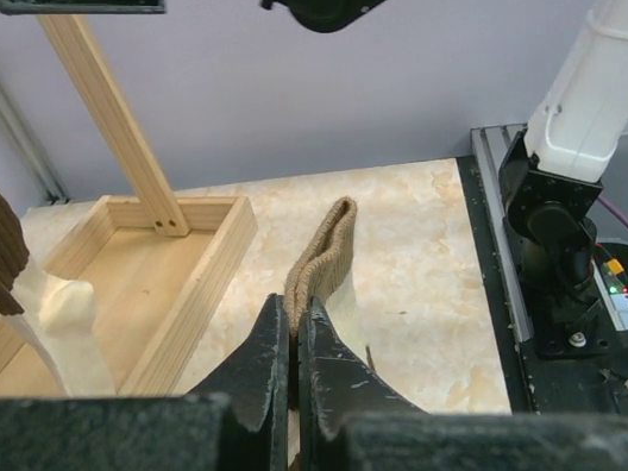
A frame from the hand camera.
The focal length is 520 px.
Can you measure the spot at pixel (238, 238) to the cuff at (325, 250) (cm)? Reply in plain English. -> Roughly 49.7 cm in a straight line.
What is the distance between the spot at pixel (567, 61) and the spot at pixel (567, 375), measured point to point (cm)? Reply in plain English. -> Roughly 25.8 cm.
Quick check: how far is the spot at pixel (397, 95) from the spot at pixel (332, 284) (cm)? Reply in plain English. -> Looks like 65.0 cm.
Compute the depth of the cuff at (325, 250) in camera coordinates. Answer in cm. Reply in plain English. -> 15.1 cm.
Camera distance of the spot at pixel (561, 134) (cm)? Reply in plain English. -> 40.4 cm.
Determine the distance from the spot at pixel (262, 289) to the spot at pixel (561, 134). Answer in cm. Reply in plain English. -> 34.9 cm or so.
